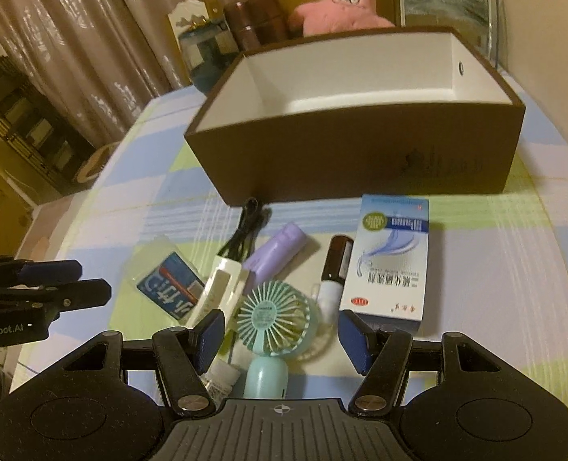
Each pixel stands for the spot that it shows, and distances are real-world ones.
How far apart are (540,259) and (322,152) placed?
25.0 centimetres

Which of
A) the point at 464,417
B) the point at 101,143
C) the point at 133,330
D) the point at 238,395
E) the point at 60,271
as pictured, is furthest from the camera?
the point at 101,143

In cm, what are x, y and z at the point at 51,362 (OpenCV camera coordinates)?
(-32.7, 18.1, 30.3)

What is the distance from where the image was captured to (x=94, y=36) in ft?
3.957

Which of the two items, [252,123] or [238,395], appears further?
[252,123]

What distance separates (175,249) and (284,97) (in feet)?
1.182

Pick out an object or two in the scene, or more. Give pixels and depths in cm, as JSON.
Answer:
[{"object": "blue-white carton", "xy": [389, 254], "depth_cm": 23.5}, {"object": "mint fan", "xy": [272, 323], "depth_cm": 22.4}]

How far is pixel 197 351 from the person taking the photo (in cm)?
9.3

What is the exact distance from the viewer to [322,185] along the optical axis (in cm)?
32.4

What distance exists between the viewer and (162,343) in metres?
0.083

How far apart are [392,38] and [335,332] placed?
0.415m

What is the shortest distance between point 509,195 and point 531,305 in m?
0.134

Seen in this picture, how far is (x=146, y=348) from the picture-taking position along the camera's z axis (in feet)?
0.271

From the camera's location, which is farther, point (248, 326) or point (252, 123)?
point (252, 123)

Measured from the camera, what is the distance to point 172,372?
67mm

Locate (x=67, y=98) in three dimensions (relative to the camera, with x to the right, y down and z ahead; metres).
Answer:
(-1.490, -0.936, 1.566)

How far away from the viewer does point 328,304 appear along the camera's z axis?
0.249 metres

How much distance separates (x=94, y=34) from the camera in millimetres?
1201
